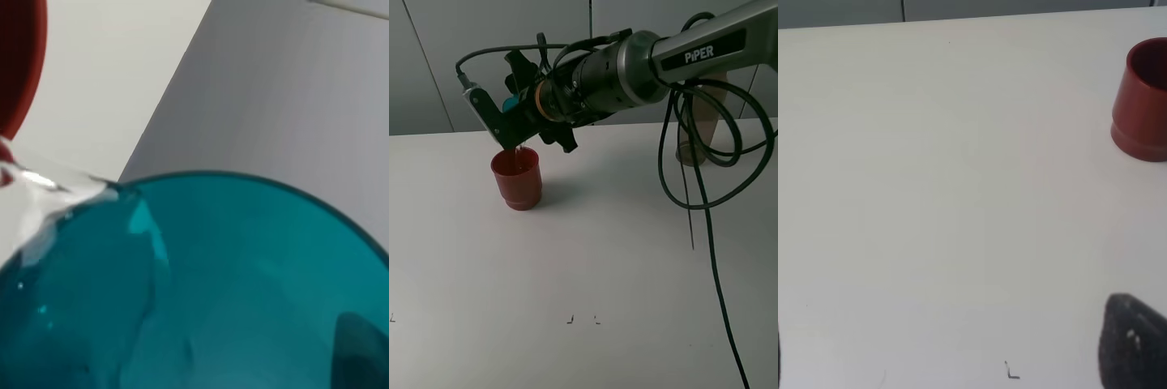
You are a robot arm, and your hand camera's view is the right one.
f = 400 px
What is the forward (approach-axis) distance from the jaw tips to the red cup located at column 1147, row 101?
Roughly 0.295 metres.
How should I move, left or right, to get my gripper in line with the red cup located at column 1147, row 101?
That's right.
